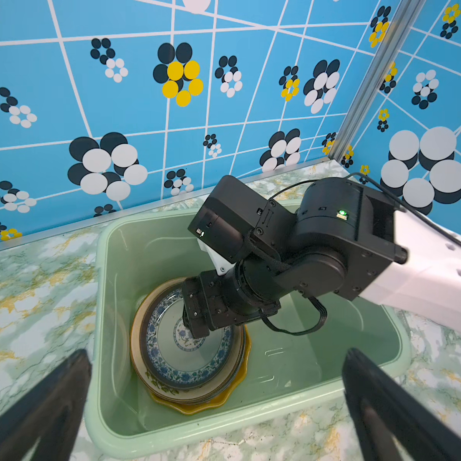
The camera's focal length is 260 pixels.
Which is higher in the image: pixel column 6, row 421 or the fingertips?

The fingertips are higher in the image.

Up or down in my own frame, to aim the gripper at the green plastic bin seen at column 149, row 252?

Move down.

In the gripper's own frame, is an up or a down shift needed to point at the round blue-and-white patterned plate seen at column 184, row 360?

You'd move down.

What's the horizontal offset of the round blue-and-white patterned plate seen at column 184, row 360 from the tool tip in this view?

About 0.041m to the left.

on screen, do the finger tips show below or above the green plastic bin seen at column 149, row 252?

In the picture, the finger tips are below the green plastic bin seen at column 149, row 252.

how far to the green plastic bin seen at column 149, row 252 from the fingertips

The gap is 0.336m.

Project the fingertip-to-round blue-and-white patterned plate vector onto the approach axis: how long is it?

Around 0.204m to go.

